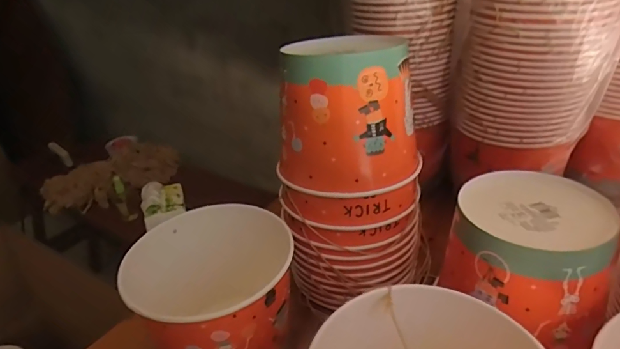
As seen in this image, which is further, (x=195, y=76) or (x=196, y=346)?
(x=195, y=76)

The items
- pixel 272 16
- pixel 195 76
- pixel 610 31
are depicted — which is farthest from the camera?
pixel 195 76

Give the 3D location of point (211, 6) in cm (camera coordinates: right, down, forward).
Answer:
(-29.9, -51.0, 125.0)

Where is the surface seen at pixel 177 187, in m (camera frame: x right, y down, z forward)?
(-0.329, 0.032, 1.020)

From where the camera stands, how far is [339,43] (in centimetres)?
45.6

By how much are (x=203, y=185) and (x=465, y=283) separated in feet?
3.31

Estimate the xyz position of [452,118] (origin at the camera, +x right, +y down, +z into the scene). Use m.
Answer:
(0.207, -0.081, 0.597)

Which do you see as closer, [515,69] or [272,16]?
[515,69]

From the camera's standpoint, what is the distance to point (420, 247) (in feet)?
1.71

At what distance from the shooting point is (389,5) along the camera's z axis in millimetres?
543

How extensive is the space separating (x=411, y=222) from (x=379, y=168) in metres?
0.10

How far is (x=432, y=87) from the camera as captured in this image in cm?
58.6

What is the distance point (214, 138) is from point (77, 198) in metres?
0.43

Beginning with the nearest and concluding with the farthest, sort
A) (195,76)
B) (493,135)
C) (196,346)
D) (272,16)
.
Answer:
(196,346) → (493,135) → (272,16) → (195,76)

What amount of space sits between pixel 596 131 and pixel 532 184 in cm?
29.4

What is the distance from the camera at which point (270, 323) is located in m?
0.38

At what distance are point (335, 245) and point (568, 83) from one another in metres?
0.33

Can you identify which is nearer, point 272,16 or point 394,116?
point 394,116

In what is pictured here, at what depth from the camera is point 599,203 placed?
37.9 centimetres

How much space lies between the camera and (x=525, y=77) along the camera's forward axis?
0.49 meters

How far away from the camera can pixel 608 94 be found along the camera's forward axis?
0.58m

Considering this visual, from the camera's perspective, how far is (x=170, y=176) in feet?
4.09

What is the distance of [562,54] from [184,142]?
3.560 ft
